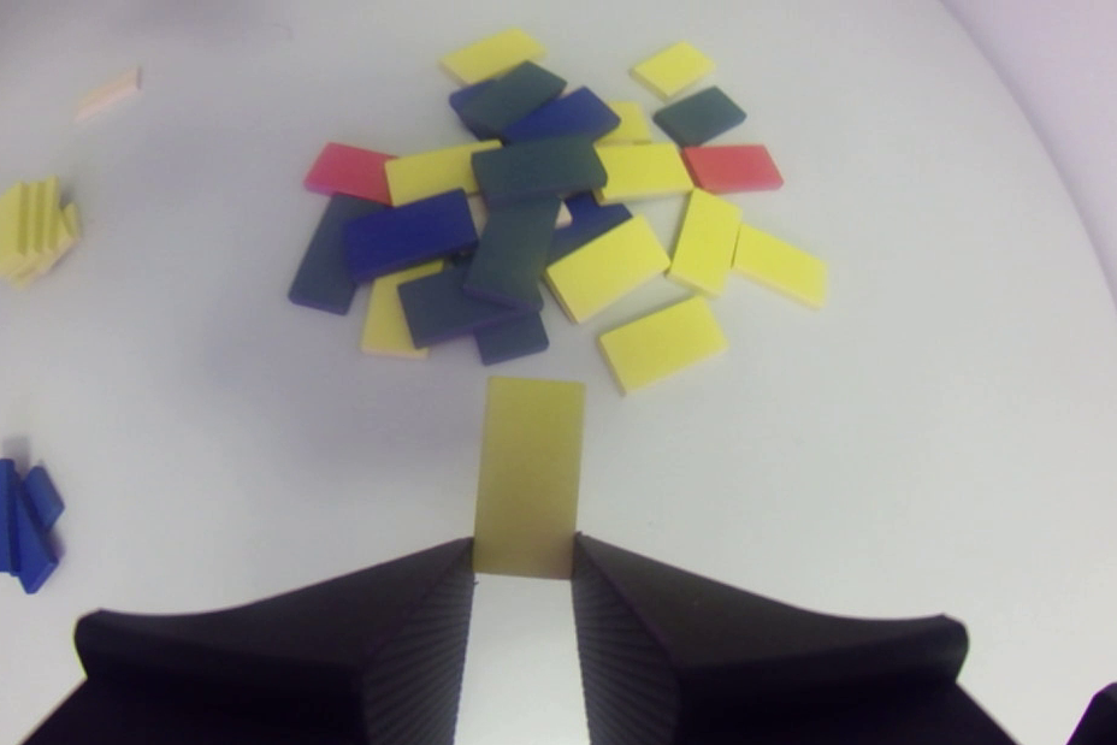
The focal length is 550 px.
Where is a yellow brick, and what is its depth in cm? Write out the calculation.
Pixel: (531, 443)
Opposite edges: (522, 574), (536, 381)
Apparent size = sqrt((536 - 522)^2 + (574 - 381)^2) = 194 px
Real size ≈ 4.8 cm
Distance = focal length * real size / apparent size = 550 * 4.8 / 194 = 13.6 cm
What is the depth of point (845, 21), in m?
0.251
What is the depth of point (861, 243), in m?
0.204
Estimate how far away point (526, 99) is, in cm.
18.7
